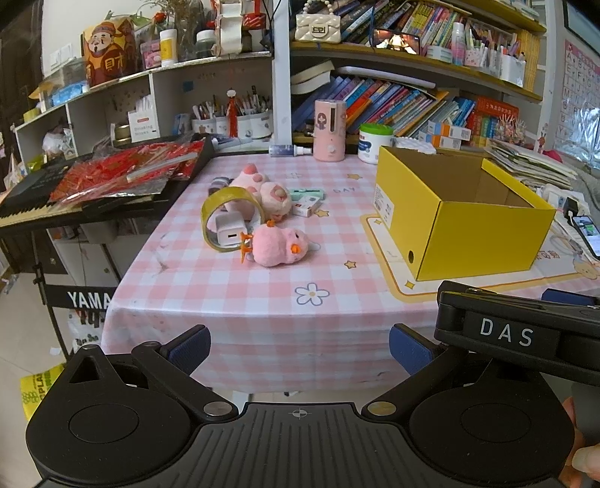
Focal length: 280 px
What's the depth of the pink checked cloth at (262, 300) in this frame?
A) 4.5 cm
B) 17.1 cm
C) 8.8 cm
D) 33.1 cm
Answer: D
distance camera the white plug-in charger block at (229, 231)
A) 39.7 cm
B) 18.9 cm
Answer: A
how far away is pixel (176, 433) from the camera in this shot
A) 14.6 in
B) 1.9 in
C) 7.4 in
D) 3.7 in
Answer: B
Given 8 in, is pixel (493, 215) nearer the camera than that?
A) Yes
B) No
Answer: B
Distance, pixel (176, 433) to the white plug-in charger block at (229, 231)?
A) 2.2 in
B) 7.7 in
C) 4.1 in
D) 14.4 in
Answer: D
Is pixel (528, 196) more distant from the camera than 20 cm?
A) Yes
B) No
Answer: A
